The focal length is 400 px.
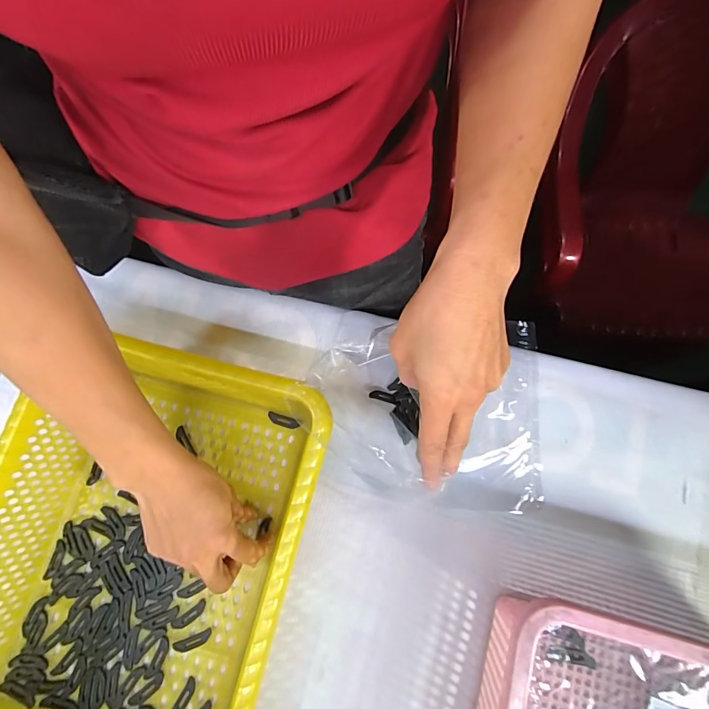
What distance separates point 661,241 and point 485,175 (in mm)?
830

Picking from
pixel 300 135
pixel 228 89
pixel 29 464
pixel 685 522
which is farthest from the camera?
pixel 685 522

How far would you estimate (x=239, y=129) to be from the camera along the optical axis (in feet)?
0.76

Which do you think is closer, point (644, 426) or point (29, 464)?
point (29, 464)

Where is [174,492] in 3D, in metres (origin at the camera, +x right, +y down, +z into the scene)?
(-0.134, 0.103, 0.300)

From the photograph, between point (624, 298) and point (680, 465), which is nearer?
point (680, 465)

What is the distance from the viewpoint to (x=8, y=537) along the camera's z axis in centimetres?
34.2

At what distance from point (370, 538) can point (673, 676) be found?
302 millimetres

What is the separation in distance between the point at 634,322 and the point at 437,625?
714 mm

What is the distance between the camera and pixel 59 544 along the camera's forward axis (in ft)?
1.27

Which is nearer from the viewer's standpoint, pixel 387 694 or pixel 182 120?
pixel 182 120

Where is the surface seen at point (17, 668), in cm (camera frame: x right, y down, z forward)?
(-30.2, 28.2, 36.1)

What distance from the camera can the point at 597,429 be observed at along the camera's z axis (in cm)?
42.1

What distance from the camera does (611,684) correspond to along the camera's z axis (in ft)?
1.20

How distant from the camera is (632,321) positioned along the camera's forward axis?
80.1 centimetres

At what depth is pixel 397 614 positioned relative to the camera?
14.90 inches

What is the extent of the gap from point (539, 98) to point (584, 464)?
34.4cm

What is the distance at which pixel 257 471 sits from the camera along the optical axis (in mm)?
405

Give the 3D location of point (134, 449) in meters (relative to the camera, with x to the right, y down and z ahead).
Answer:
(-0.154, 0.066, 0.282)

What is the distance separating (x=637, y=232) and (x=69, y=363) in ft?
3.27

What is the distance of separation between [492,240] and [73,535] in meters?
0.45

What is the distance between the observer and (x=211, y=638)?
1.219ft

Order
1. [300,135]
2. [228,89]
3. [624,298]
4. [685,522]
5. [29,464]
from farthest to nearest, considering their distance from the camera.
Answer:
[624,298] → [685,522] → [29,464] → [300,135] → [228,89]
